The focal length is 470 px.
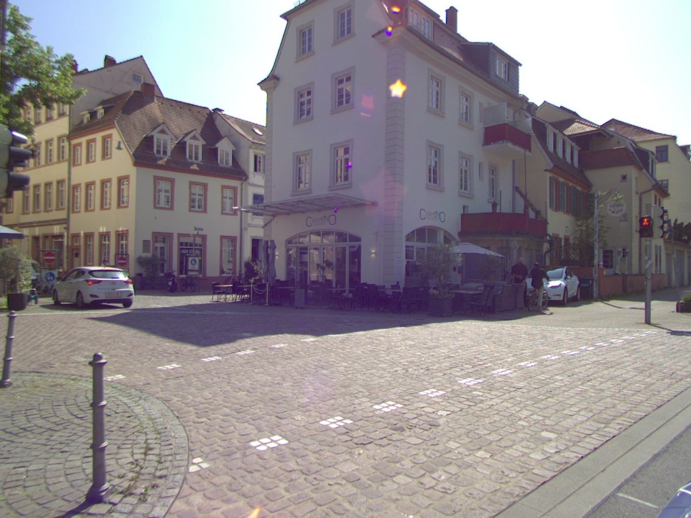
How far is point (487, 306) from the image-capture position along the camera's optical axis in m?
15.3

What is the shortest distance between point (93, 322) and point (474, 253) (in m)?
17.0

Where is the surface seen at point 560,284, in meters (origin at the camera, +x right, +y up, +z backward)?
(8.83, -1.02, -19.94)

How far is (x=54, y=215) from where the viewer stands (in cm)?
3359

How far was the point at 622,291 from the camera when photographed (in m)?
26.5

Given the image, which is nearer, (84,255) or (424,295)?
(424,295)

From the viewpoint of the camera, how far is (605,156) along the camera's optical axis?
32.8m

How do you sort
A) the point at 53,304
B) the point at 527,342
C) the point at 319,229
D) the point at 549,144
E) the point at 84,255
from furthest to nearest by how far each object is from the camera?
the point at 84,255
the point at 549,144
the point at 319,229
the point at 53,304
the point at 527,342

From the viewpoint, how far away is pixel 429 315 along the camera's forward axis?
14512mm

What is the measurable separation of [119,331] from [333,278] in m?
12.7

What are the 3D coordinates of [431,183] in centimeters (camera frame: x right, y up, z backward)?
(376, 318, -2093)

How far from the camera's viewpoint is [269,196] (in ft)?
80.2

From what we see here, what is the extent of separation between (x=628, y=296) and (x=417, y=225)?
44.6ft

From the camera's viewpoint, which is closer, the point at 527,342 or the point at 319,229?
the point at 527,342

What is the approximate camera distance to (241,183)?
33308mm

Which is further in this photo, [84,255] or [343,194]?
[84,255]

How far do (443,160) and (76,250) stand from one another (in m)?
26.4

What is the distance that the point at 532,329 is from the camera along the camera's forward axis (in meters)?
11.2

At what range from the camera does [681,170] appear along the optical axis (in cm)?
4957

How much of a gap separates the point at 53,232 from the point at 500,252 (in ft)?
103

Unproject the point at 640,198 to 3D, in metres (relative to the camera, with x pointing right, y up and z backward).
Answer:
(19.63, 3.87, -32.64)

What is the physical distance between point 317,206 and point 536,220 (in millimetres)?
11371

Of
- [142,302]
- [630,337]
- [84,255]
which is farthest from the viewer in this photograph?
[84,255]
